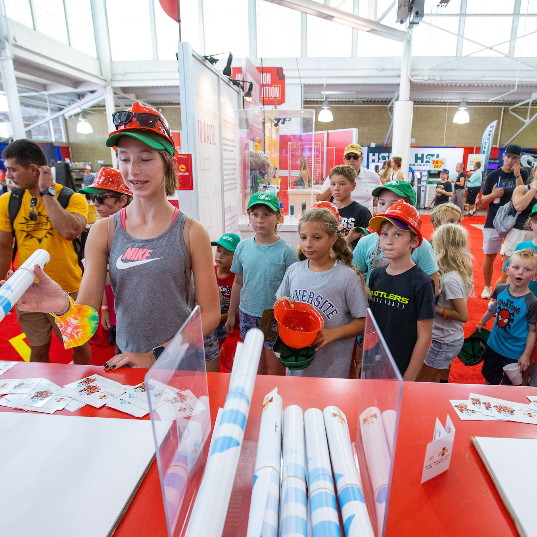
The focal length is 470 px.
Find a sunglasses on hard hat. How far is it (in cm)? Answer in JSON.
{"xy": [139, 120], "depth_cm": 135.5}
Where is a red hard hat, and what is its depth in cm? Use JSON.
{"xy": [141, 127], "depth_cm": 135.3}
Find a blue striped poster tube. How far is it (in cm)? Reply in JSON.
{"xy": [225, 450], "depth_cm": 82.4}
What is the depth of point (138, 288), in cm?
151.0
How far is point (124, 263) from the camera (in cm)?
149.5
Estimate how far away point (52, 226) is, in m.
2.249
